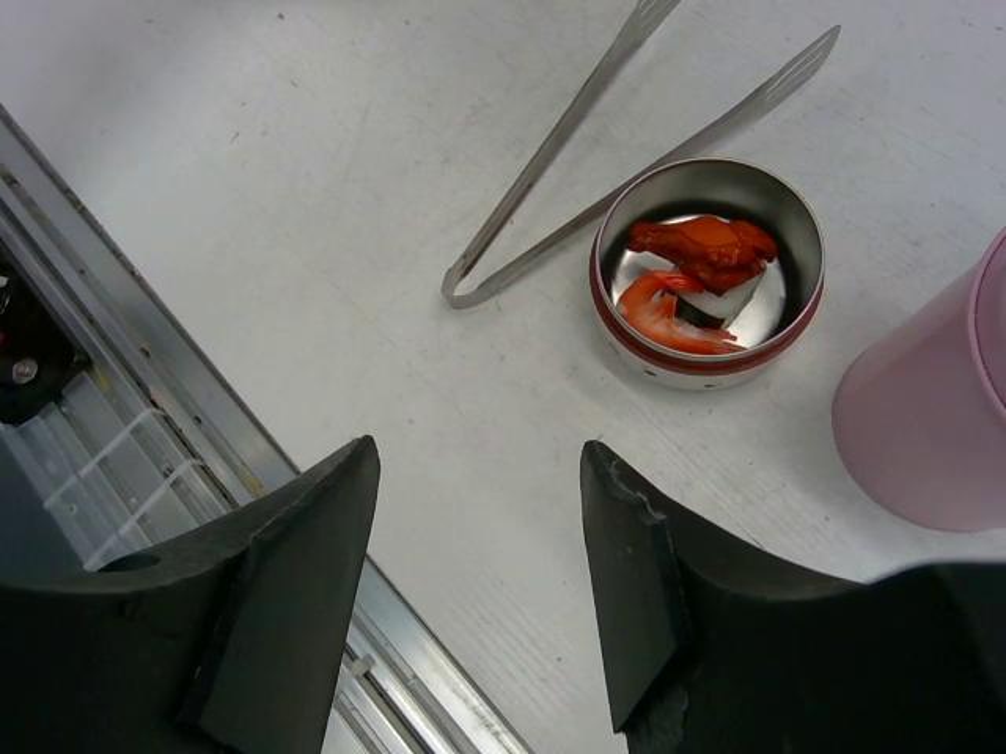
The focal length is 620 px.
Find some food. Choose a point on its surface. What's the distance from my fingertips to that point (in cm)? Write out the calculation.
Where the fingertips would meet: pixel (477, 454), depth ≈ 14.9 cm
Food: pixel (711, 250), depth ≈ 29.7 cm
Ahead = object depth - fingertip depth = 29.7 - 14.9 = 14.8 cm
Right of the fingertips ≈ 10.7 cm
Down from the fingertips ≈ -8.2 cm
Distance = √(ahead² + right² + down²) = √(14.8² + 10.7² + (-8.2)²) = 20.0 cm
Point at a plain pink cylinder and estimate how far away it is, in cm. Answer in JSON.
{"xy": [917, 409], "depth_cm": 23.4}
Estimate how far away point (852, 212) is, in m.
0.351
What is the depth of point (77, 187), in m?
0.466
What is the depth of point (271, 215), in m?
0.425
